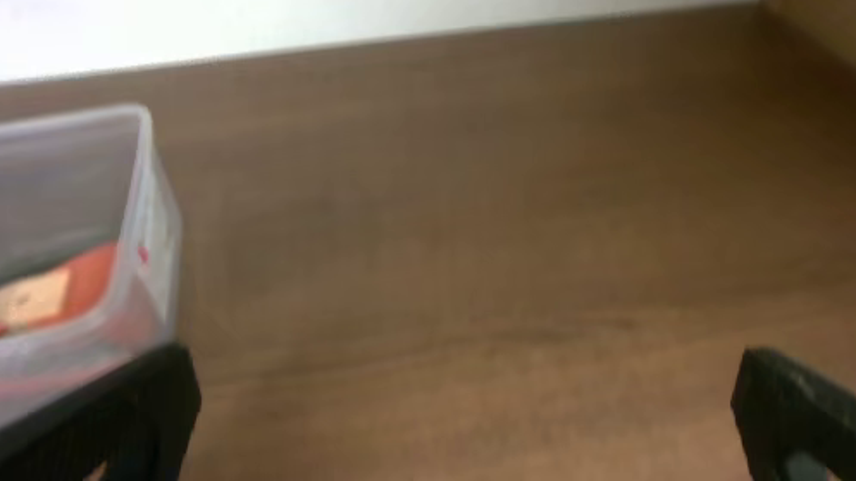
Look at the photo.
Input: The distance from the gripper fingertips to the container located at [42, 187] is what? Reply in plain English.
Output: Looks like 41.7cm.
